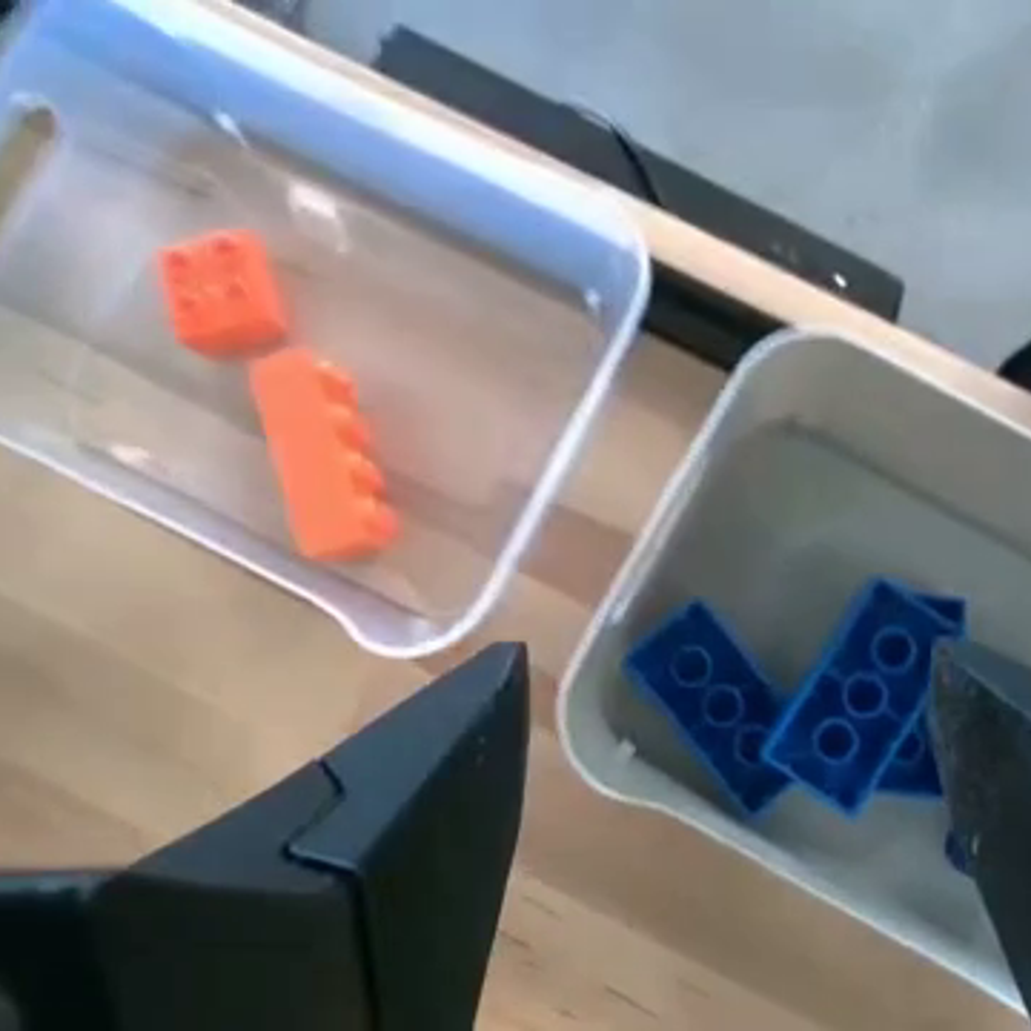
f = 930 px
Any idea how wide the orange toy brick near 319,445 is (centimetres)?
3 cm
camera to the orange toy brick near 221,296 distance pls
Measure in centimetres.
31 cm
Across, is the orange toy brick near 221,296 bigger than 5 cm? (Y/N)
N
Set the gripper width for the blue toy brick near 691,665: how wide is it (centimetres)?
3 cm
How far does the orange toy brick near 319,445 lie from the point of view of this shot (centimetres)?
29 cm
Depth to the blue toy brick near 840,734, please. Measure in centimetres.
28 cm
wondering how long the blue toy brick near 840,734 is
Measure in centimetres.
6 cm
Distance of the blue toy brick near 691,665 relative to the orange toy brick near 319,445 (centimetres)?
14 cm
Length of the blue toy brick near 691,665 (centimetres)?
6 cm
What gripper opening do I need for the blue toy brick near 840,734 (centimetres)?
3 cm
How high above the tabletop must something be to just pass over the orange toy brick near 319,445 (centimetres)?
4 cm
